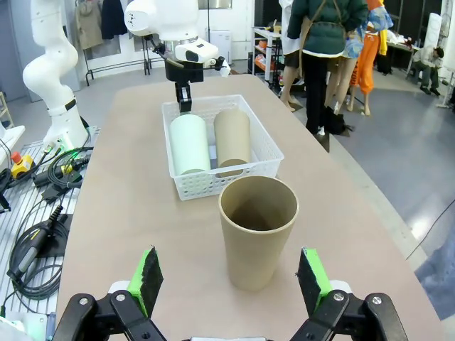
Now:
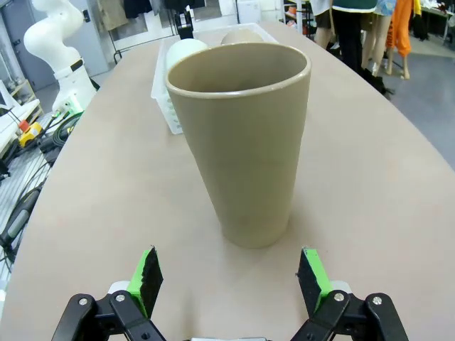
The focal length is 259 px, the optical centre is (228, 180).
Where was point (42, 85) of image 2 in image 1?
[13, 97]
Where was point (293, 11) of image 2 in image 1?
[263, 46]
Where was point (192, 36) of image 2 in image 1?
[190, 109]
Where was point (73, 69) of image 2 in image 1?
[67, 109]
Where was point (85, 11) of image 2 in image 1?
[64, 27]
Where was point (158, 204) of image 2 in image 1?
[181, 260]
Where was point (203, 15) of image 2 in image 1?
hidden
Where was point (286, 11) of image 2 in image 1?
[256, 45]
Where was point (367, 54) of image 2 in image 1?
[330, 92]
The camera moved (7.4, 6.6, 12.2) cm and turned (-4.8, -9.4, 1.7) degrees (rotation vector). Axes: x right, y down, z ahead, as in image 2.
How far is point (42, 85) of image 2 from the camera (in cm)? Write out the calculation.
Same point in image 1: (13, 97)
Lens distortion: too large to triangulate
Depth by eye ≈ 364.4 cm
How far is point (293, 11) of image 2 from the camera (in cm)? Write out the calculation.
Same point in image 1: (263, 46)
Lens distortion: too large to triangulate
Depth by eye ≈ 257.8 cm
